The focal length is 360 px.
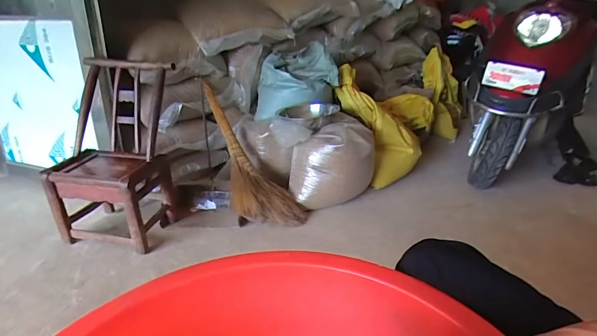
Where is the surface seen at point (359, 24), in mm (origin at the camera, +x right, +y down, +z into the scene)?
(423, -987, 2468)

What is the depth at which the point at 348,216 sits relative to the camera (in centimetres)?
152.0

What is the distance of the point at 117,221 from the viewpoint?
1502 mm

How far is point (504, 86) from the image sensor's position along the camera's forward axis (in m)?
1.550

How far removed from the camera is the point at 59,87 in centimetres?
152.8

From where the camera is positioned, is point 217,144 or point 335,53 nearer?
point 217,144

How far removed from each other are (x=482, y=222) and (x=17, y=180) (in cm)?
222.1

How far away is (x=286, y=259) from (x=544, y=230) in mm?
1446

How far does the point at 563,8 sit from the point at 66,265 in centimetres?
229.6

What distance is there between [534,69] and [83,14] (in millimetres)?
1778

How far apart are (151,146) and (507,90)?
1468mm

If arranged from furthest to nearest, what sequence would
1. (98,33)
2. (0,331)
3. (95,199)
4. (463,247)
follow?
(98,33) → (95,199) → (0,331) → (463,247)

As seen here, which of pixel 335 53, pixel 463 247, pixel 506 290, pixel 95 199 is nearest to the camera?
pixel 506 290

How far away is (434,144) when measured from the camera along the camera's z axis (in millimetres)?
2425

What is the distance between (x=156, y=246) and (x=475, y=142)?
1.529 meters

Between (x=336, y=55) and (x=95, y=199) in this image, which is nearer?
(x=95, y=199)

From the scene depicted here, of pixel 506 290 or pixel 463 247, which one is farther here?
pixel 463 247

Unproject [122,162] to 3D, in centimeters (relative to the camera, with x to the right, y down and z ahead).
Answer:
(-65.7, -2.1, 134.6)

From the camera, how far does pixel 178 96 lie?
1.631 m

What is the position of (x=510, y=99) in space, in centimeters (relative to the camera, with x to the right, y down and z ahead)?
(92.1, -29.7, 154.5)

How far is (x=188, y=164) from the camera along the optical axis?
68.55 inches

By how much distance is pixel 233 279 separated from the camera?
48.1 cm

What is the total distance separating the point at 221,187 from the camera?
1.638 metres
